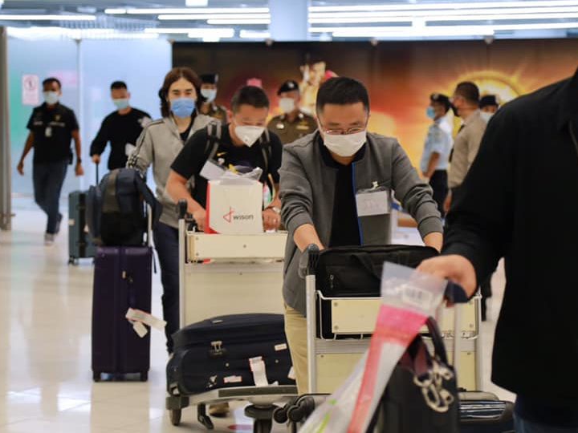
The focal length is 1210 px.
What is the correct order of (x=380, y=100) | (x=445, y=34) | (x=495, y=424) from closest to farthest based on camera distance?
(x=495, y=424), (x=380, y=100), (x=445, y=34)

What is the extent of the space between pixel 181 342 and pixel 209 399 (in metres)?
0.29

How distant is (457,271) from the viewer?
2241 mm

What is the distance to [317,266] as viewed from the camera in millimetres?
3640

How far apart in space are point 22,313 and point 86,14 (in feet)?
36.4

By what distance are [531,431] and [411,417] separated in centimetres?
25

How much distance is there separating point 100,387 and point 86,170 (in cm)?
1368

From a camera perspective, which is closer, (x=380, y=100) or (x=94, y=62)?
(x=380, y=100)

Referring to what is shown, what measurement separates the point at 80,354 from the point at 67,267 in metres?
4.69

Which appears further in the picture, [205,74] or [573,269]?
[205,74]

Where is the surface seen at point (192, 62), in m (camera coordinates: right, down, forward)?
(-1.16, -1.84, 14.56)

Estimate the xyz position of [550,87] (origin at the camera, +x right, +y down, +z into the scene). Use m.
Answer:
(0.51, -0.26, 2.37)

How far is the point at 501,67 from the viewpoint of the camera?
14277 millimetres

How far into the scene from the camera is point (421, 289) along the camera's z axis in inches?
86.9

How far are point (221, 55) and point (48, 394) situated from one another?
8688 mm

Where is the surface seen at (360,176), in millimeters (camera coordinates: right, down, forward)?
(240, -135, 4042)

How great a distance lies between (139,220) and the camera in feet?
22.1

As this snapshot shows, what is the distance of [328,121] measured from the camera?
3.99m

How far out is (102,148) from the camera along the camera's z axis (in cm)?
1214

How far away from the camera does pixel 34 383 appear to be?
21.8 ft

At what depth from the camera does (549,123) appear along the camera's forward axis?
2.28 metres

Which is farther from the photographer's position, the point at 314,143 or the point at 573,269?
the point at 314,143

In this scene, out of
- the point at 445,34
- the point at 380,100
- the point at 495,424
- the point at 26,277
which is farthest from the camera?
the point at 445,34
